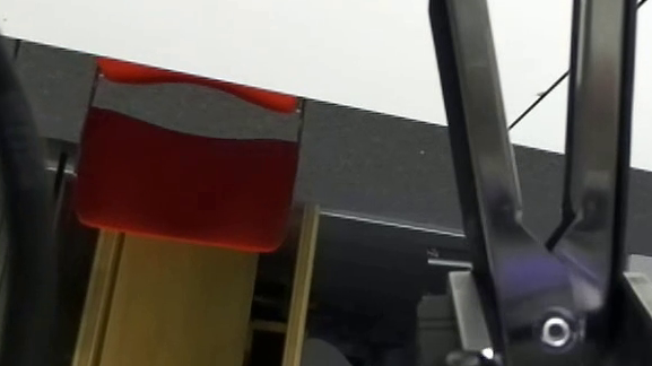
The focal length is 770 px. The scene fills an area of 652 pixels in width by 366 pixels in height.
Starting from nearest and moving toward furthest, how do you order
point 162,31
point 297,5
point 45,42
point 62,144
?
1. point 297,5
2. point 162,31
3. point 45,42
4. point 62,144

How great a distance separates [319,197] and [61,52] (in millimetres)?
1483

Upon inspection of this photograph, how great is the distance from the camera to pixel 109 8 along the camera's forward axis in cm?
87.4

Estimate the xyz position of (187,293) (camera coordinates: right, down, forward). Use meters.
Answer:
(-0.752, 0.612, 4.316)

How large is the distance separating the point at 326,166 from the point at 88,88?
101.8cm

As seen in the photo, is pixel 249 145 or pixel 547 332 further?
pixel 249 145

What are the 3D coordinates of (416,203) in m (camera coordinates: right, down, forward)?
(0.450, 0.106, 3.781)

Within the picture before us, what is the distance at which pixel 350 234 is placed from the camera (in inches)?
171.24

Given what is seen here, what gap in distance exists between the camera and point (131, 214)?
5.842ft

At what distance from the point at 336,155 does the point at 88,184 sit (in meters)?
1.663

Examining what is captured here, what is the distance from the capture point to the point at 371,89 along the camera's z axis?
96.9 centimetres

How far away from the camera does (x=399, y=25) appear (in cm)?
81.4

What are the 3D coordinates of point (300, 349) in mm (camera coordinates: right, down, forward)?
(-131, 889, 4088)

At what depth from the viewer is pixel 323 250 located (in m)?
4.657

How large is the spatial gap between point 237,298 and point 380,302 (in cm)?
136.9

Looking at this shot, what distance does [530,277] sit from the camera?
152 millimetres

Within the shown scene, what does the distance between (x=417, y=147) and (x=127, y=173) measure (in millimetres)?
1560

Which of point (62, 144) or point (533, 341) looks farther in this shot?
point (62, 144)

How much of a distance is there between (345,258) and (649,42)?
4.026 m

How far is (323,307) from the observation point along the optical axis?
17.666 ft

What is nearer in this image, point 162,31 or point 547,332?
point 547,332

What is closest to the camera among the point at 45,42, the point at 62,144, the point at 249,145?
the point at 45,42

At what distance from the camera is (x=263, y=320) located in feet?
18.087
